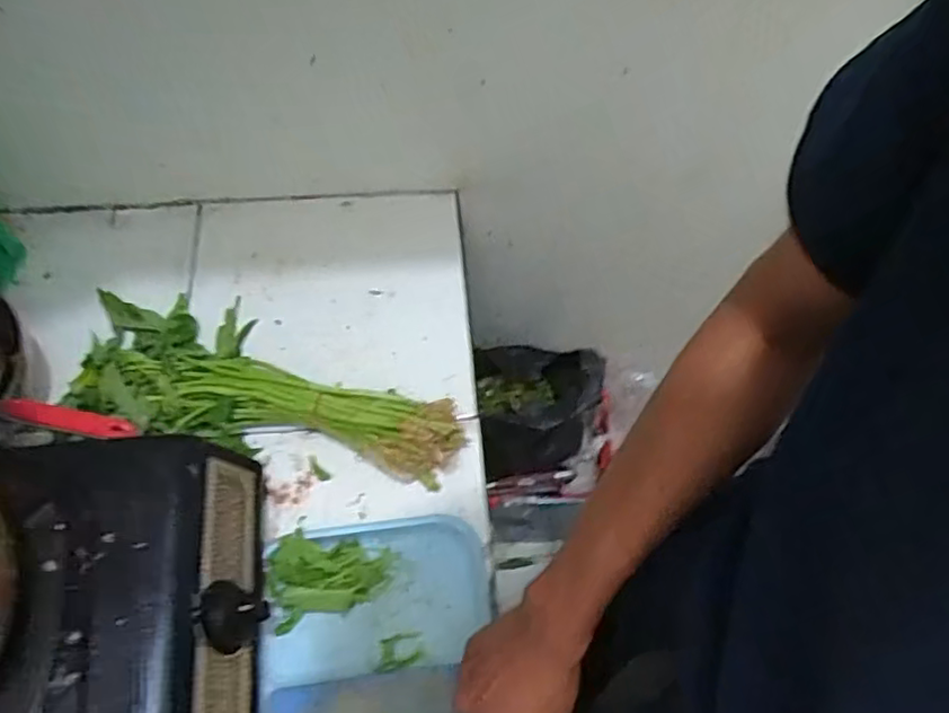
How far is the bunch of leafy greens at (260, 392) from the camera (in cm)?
70.8
